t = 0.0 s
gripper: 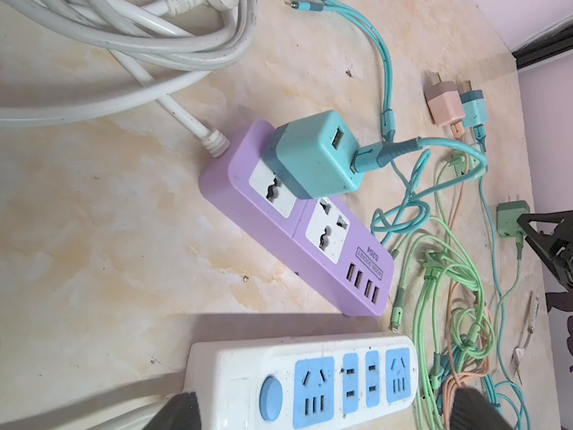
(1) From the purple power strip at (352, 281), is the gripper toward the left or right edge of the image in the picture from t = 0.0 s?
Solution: Left.
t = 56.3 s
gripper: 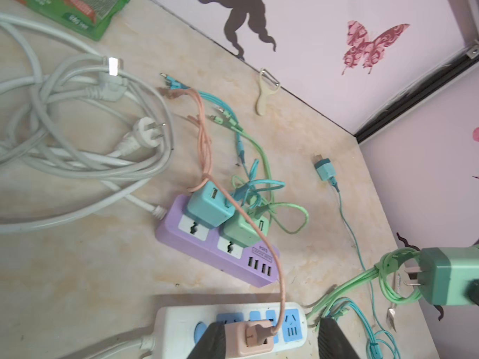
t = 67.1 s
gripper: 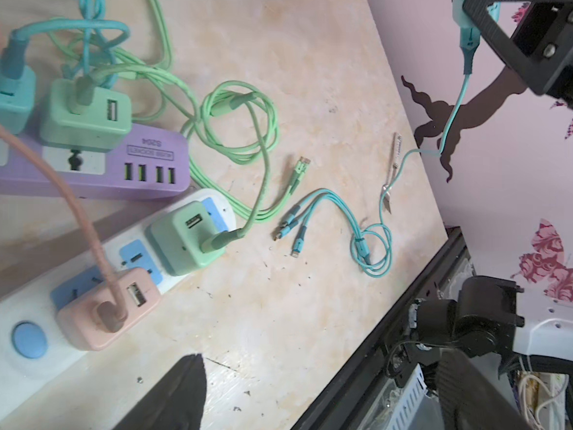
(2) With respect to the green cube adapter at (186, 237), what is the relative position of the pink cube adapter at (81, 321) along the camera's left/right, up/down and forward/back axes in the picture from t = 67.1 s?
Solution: 33 mm left, 32 mm down, 49 mm back.
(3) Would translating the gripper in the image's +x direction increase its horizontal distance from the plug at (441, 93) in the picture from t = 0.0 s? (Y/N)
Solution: N.
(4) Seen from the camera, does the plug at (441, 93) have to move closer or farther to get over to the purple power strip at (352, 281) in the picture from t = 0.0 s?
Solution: Closer.
